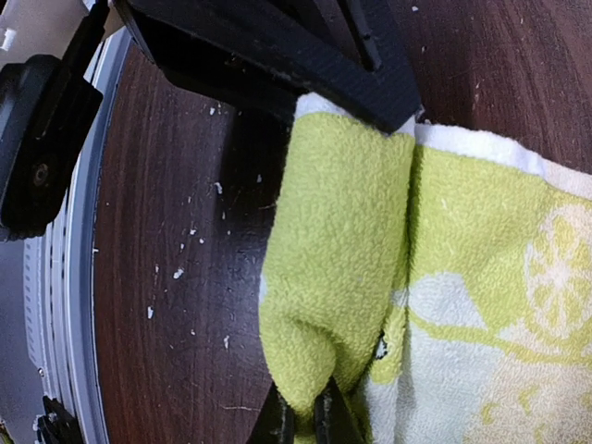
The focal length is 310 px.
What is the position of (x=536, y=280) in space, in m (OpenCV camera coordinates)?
(0.070, 0.018, 0.074)

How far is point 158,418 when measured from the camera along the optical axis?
147 millimetres

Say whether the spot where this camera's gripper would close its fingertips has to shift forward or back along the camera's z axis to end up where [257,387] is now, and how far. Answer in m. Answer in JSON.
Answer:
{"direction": "forward", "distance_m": 0.029}

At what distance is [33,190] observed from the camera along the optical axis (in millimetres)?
72

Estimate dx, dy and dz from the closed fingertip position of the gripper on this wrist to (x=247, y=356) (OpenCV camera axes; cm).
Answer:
(-2.4, 0.4, 3.2)

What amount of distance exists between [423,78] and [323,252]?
78 mm

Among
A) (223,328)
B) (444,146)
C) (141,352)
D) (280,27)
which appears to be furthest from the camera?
(141,352)

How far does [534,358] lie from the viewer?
6.9 cm

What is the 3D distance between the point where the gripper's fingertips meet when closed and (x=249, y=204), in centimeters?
7.5

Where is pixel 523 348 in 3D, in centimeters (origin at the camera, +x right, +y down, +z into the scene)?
(6.6, 3.8, 7.2)

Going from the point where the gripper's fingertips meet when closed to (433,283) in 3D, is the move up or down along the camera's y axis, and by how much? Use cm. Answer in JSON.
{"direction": "up", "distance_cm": 3.6}

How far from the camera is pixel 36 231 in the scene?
0.262ft

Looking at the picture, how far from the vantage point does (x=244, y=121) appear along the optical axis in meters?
0.135

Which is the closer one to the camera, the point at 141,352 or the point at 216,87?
the point at 216,87

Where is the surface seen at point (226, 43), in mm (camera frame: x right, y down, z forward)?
(-17, -41, 64)

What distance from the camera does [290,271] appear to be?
77 mm

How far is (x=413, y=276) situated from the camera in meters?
0.090

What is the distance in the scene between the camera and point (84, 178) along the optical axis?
199 mm

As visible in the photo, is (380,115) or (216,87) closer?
(380,115)

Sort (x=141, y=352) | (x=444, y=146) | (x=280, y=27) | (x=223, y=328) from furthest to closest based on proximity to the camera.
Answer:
(x=141, y=352) → (x=223, y=328) → (x=444, y=146) → (x=280, y=27)

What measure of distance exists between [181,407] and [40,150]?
0.459 ft

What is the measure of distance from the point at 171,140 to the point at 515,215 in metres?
0.158

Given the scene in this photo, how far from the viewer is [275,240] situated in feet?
0.269

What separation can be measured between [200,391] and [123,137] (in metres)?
0.159

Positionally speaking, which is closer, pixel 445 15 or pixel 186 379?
pixel 445 15

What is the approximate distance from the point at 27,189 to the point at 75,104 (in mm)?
30

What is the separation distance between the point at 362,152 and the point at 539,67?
0.085 metres
